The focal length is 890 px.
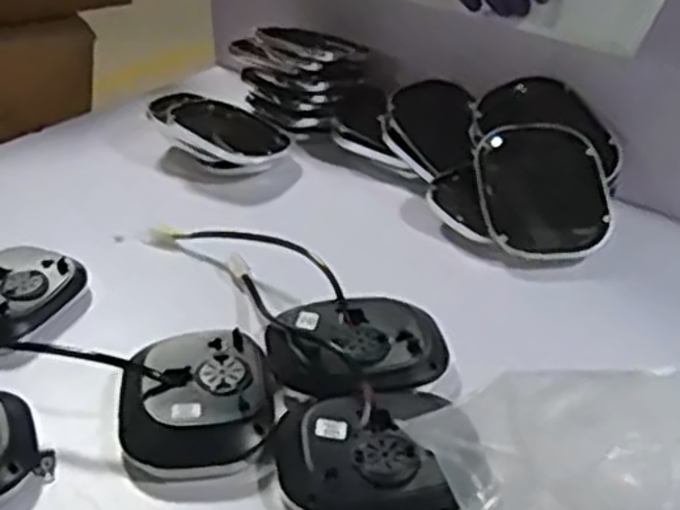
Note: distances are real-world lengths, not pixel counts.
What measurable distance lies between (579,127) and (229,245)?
35.9cm

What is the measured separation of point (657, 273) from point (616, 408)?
40.9cm

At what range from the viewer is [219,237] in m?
0.854

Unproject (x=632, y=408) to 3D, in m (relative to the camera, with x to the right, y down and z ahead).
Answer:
(0.148, 0.079, 0.494)

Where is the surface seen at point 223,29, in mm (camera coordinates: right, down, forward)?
(-177, -332, 1281)

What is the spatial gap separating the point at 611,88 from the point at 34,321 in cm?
59.3

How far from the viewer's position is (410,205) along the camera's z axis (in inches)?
37.24

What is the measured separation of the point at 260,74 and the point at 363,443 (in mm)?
615

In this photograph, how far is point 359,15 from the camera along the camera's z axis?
122.9 cm

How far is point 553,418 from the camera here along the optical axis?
51.1 centimetres

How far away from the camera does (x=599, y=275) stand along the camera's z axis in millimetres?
870

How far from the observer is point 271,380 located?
70.3 centimetres

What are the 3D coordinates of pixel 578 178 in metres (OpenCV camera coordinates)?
(0.215, -0.073, 0.865)

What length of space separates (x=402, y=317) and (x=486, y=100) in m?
0.307

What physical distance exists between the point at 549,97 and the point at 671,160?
128mm

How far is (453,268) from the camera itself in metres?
0.857

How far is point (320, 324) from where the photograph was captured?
72.2cm

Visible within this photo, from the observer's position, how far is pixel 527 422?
1.746 ft
